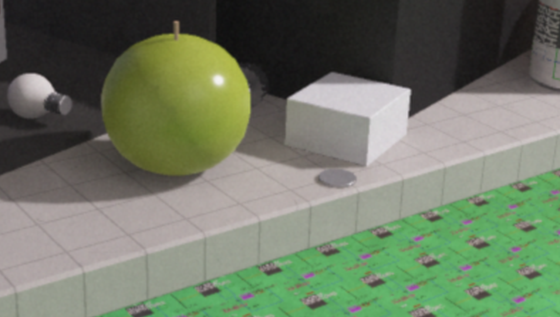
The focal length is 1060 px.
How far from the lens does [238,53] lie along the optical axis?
0.731m

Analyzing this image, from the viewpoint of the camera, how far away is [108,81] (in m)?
0.578

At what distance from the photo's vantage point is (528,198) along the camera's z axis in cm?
277.3

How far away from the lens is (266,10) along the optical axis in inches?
27.73

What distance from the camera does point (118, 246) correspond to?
0.524m

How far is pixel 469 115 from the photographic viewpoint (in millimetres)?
704

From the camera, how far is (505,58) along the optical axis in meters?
0.804

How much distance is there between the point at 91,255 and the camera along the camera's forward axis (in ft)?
1.693
